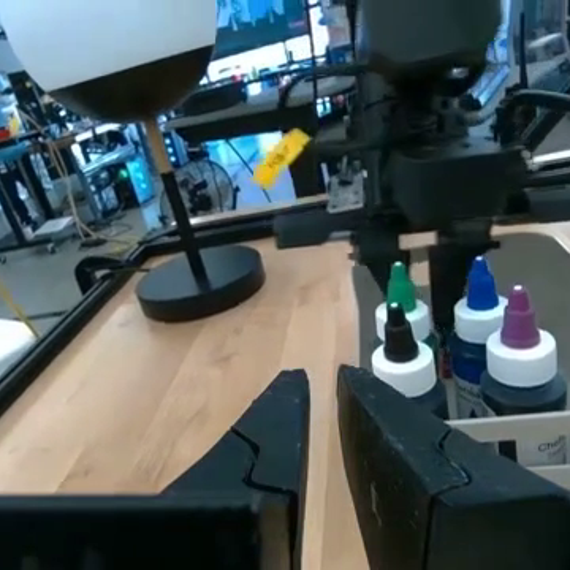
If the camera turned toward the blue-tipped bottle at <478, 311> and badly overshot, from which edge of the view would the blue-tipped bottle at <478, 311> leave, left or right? Left.
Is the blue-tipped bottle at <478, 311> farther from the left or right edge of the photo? Left.
